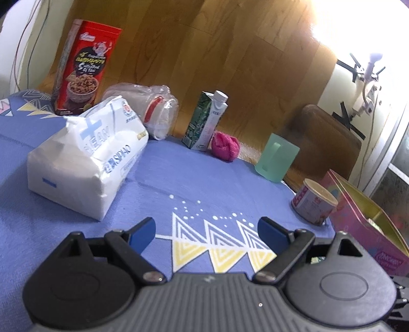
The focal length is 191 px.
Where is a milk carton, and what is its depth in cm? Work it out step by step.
Pixel: (204, 121)
Endpoints: (192, 115), (217, 125)
Size in the image = √((217 − 192)² + (125 − 115)²) = 27 px
True size ≈ 5.7 cm
Depth = focal length × true size / size in the image = 191 × 5.7 / 27 = 40.3 cm
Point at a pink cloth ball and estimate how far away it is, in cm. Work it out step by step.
Pixel: (226, 147)
Endpoints: (211, 142), (239, 153)
Size in the image = √((239 − 211)² + (153 − 142)²) = 30 px
True size ≈ 6.7 cm
Depth = focal length × true size / size in the image = 191 × 6.7 / 30 = 42.7 cm
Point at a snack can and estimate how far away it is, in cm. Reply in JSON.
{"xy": [314, 205], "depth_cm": 30.6}
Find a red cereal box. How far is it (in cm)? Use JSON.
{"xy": [87, 69], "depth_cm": 25.9}
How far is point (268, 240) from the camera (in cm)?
12.9
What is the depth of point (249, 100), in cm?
46.9
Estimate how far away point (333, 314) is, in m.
0.03
